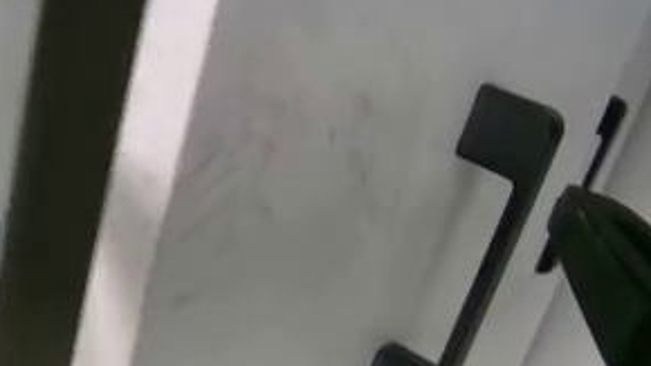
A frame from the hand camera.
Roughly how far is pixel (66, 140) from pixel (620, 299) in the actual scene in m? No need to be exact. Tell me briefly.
The distance is about 0.13 meters.
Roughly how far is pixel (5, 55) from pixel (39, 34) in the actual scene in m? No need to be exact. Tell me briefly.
The distance is about 0.01 meters.
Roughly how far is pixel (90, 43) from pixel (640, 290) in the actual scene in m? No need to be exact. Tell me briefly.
The distance is about 0.13 meters.
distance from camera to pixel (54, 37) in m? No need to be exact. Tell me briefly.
0.17 meters.
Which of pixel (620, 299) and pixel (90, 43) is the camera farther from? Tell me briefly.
Pixel (90, 43), I'd say.
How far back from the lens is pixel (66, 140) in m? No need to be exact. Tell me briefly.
About 0.17 meters.
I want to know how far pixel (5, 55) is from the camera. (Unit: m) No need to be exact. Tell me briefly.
Looks like 0.16 meters.
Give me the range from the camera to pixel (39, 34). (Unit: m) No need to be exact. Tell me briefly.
About 0.16 meters from the camera.
